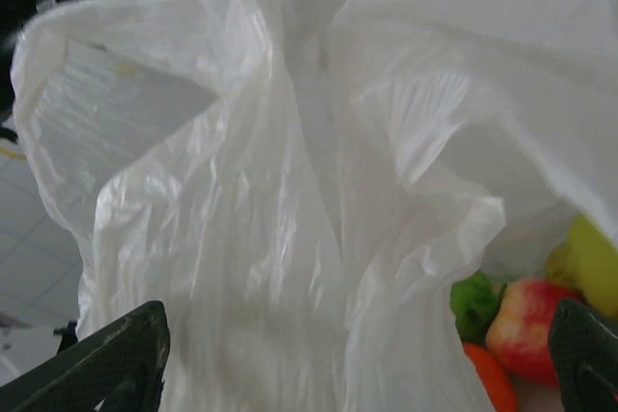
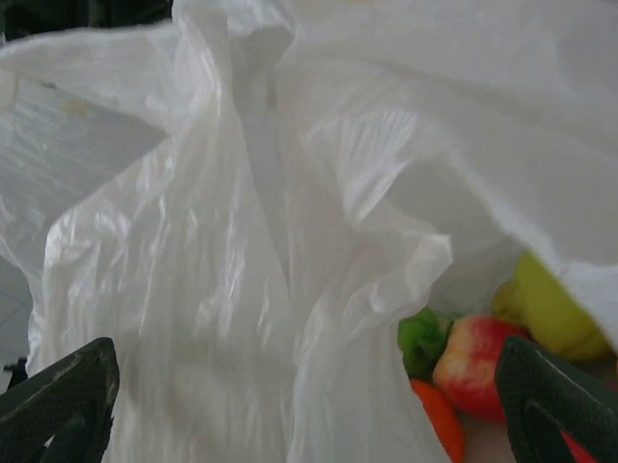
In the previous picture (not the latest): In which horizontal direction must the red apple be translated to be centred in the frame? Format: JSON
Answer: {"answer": "left"}
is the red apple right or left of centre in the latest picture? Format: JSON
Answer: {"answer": "right"}
